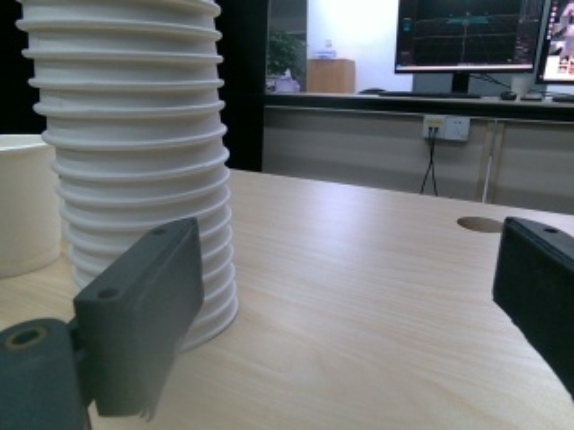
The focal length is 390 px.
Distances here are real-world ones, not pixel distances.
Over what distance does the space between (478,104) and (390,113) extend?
0.333 metres

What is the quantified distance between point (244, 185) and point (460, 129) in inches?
46.50

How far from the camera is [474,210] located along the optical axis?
0.437 metres

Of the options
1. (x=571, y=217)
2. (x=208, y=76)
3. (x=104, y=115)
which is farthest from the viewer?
(x=571, y=217)

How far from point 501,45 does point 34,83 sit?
1.795 metres

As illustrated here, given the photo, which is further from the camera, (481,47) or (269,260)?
(481,47)

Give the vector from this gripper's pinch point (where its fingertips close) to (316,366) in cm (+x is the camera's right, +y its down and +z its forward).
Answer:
(-0.2, 7.1, 8.6)

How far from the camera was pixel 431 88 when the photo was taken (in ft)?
6.067

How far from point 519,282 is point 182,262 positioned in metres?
0.078

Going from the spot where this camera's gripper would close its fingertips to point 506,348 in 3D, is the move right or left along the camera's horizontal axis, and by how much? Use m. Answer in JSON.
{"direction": "right", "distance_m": 0.104}

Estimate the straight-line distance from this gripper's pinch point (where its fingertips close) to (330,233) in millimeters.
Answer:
261

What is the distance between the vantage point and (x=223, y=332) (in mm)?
227

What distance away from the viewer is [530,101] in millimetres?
1361

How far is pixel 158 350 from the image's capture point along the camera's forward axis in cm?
7.7

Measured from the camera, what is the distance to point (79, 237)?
193mm

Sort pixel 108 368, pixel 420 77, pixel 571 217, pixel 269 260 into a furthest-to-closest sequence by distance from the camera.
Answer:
pixel 420 77
pixel 571 217
pixel 269 260
pixel 108 368

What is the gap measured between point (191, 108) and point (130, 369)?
0.134 m

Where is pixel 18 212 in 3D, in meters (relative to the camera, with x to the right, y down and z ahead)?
(-0.189, -0.002, 0.289)

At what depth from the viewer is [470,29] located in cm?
156.8

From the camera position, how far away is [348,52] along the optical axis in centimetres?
401.4

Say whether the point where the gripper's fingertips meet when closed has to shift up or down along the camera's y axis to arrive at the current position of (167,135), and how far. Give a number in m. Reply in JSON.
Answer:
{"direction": "up", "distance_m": 0.042}

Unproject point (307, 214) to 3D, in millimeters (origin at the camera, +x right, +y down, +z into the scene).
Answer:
(24, -1, 430)

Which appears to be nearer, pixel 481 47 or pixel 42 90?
pixel 42 90

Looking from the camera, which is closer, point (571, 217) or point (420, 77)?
point (571, 217)

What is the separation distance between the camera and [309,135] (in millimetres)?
1767

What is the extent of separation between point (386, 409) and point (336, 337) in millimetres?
55

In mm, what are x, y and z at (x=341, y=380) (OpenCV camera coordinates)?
(27, 80, 187)
